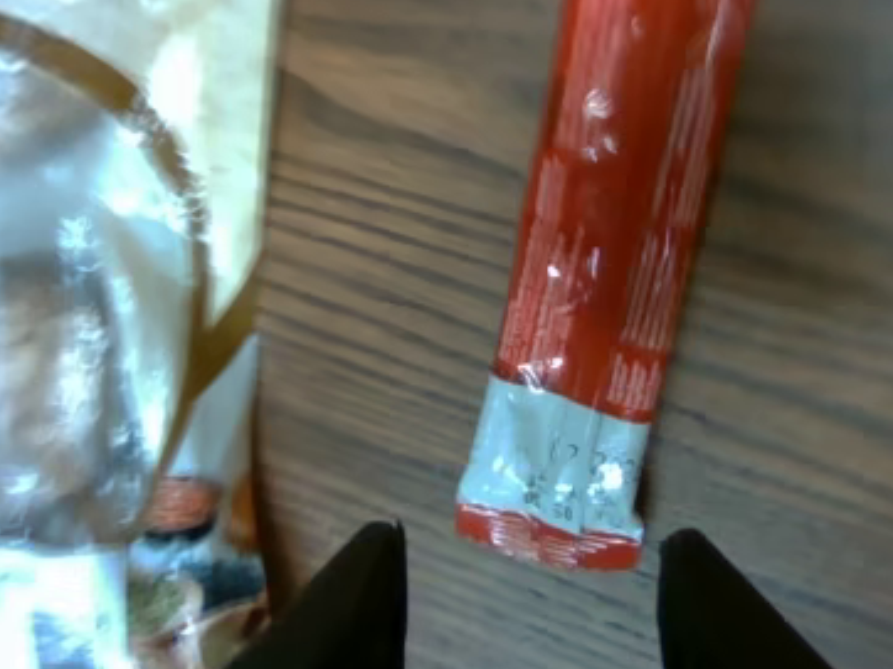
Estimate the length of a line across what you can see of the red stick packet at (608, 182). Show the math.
Actual size ≈ 2.8 cm
Edges: (533, 166), (701, 204)
Apparent size = √((701 − 533)² + (204 − 166)²) = 172 px
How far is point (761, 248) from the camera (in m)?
0.131
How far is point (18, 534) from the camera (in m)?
0.148
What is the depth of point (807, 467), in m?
0.135
